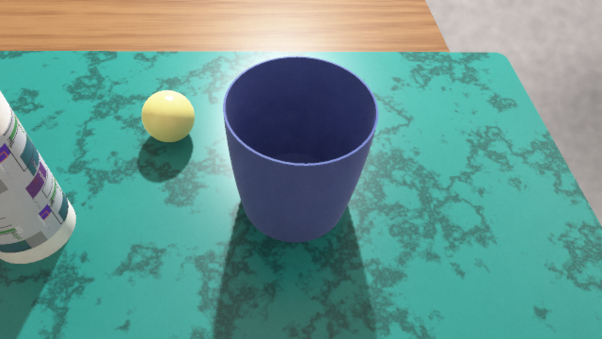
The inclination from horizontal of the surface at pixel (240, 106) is 88°.
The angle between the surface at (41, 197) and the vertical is 0°.
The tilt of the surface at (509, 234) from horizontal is 0°.
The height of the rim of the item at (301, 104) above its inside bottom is 3.5 inches.
